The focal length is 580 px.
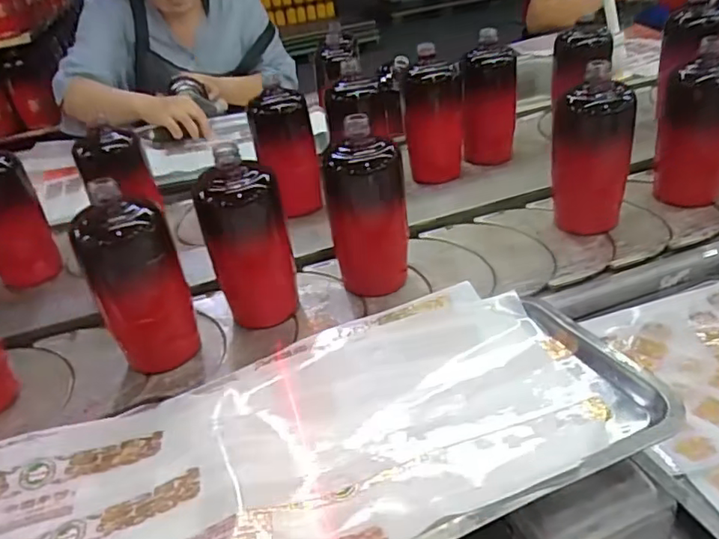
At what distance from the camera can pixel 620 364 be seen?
44.6cm

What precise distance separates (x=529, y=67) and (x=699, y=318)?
967 millimetres

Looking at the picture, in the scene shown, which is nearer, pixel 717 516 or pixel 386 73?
pixel 717 516

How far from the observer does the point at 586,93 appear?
0.635 m

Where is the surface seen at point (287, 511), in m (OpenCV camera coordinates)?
(-0.047, 0.159, 0.382)

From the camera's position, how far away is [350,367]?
49.8 cm

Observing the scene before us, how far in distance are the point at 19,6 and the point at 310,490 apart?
1288mm

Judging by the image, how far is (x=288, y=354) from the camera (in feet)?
1.706

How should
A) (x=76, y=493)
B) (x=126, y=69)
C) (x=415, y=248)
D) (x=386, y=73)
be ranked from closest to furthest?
(x=76, y=493)
(x=415, y=248)
(x=386, y=73)
(x=126, y=69)

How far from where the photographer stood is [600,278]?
62.0 cm

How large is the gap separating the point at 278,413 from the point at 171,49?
1033mm

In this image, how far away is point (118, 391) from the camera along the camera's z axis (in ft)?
1.847

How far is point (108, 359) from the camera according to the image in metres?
0.604

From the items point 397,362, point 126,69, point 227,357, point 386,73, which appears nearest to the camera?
point 397,362

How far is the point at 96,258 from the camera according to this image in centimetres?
51.2

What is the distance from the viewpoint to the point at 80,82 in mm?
1066

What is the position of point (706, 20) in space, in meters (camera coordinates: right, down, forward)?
(0.524, -0.376, 0.878)

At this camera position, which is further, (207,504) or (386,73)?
(386,73)

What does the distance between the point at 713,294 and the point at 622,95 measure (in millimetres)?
228

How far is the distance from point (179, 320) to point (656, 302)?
48.2 centimetres

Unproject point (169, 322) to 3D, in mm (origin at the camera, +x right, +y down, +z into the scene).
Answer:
(-185, 52, 568)

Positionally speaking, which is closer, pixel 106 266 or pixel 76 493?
pixel 76 493

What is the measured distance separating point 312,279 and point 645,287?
359 mm
